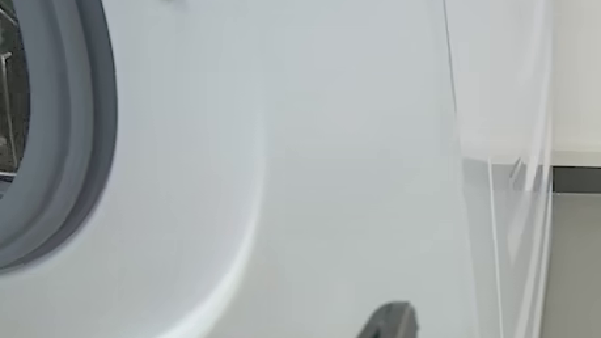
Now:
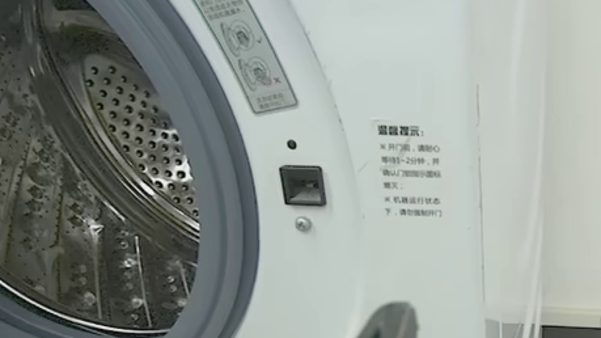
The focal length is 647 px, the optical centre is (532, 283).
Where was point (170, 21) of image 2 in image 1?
out of view
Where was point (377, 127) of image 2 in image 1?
out of view
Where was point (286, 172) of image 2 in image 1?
out of view
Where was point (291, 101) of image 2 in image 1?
out of view
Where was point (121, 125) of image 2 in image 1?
out of view
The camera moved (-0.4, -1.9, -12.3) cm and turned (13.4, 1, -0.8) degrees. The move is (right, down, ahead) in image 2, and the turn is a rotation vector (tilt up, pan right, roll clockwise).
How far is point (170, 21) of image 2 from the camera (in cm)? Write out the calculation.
Match in image 1: out of view, so can't triangulate
Estimated depth ≈ 31.7 cm
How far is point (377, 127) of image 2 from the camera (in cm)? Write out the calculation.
Match in image 1: out of view, so can't triangulate
Estimated depth ≈ 31.1 cm
